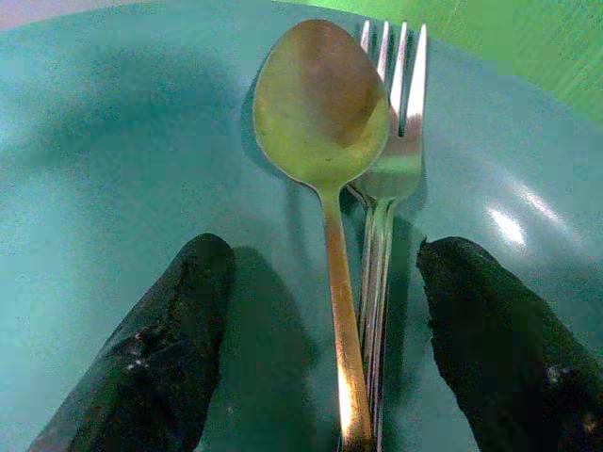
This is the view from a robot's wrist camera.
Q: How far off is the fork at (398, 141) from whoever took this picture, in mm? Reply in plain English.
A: The fork at (398, 141) is at a depth of 116 mm.
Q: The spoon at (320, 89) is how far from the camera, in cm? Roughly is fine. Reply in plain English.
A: The spoon at (320, 89) has a depth from the camera of 11 cm.
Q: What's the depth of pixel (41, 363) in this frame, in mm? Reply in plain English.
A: Seen from the camera, pixel (41, 363) lies at a depth of 87 mm.
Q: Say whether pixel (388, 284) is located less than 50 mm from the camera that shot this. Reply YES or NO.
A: NO.
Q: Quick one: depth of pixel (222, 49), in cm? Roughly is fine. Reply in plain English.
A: From the lens, pixel (222, 49) is about 12 cm away.
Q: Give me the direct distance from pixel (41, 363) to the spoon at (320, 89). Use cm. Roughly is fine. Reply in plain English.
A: Measured point to point, pixel (41, 363) and the spoon at (320, 89) are 10 cm apart.
